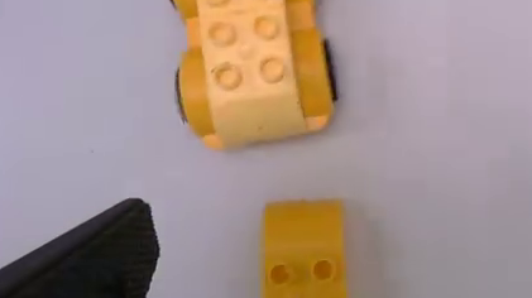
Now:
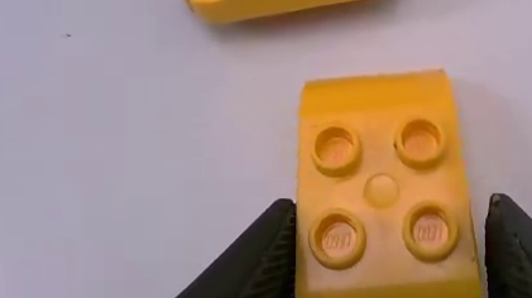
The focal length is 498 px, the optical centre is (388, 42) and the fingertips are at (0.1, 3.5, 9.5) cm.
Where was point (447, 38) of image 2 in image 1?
[361, 149]
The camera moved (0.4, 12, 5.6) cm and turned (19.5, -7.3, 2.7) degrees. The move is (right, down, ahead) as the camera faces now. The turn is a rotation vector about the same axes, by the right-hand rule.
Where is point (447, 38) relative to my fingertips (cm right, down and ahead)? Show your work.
In image 1: (361, 149)
Lens distortion: small
Without the rotation = (361, 149) rotated by (-19.5, 7.3, -2.7) degrees = (436, 349)
Shift in y = 349 - 38 = 311 px
Pixels from centre = 349 - 42 = 307 px
Depth = (focal length × move down - pixels from centre × move ahead) / shift = (498 × 12 - 307 × 5.6) / 311 = (5976 - 1719.2) / 311 = 4256.8 / 311 = 13.7 cm
Right of the camera = (x - centre x) × depth / focal length = (447 - 388) × 13.7 / 498 = 1.6 cm
Down from the camera = (y - centre y) × depth / focal length = (38 - 42) × 13.7 / 498 = -0.1 cm
From the fingertips = (right, down, depth) - fingertips = (1.6, -0.1, 13.7) - (0.1, 3.5, 9.5) = (1.5, -3.6, 4.2) cm
Would closing now pinch that exact spot? no
